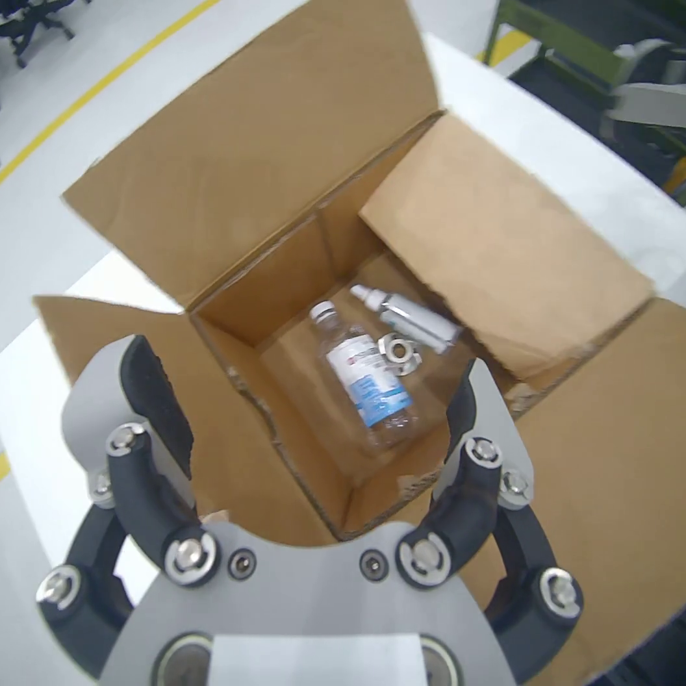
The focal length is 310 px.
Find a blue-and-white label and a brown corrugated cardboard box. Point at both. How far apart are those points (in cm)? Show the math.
Blue-and-white label: at (378, 393), depth: about 32.6 cm
Brown corrugated cardboard box: at (236, 196), depth: about 24.7 cm
Offset in the image plane: about 21.4 cm
Depth offset = 32.6 - 24.7 = 7.9 cm
Straight-line distance = sqrt(offset in the image plane^2 + depth offset^2) = sqrt(21.4^2 + 7.9^2) = 22.8 cm
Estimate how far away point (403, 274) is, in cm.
41.4
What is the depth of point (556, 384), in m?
0.213
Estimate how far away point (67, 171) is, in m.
1.491
